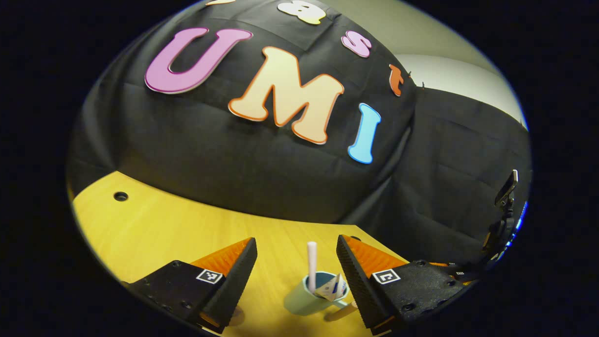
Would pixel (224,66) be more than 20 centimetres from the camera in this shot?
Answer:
Yes.
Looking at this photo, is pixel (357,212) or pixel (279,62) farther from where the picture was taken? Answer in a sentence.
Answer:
In this photo, of pixel (357,212) and pixel (279,62), the more distant one is pixel (357,212).
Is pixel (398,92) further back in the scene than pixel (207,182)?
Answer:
Yes.
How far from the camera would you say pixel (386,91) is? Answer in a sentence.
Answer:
From the look of it, pixel (386,91) is 61.4 centimetres from the camera.
